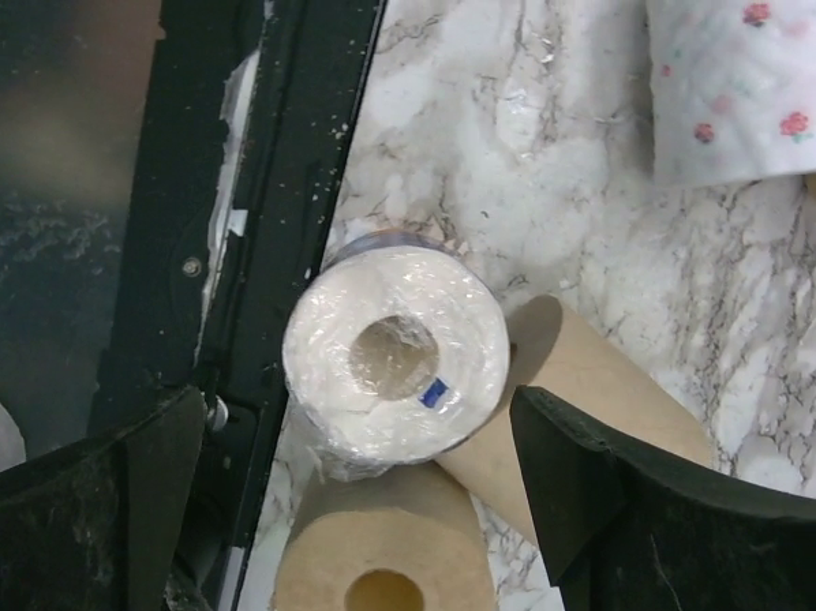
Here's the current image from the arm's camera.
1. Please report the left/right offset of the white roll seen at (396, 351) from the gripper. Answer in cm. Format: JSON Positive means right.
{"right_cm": 1.4}
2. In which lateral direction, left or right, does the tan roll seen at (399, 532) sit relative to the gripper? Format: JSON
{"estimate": "right"}
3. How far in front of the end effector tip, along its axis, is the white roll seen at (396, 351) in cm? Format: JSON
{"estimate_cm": 6.7}
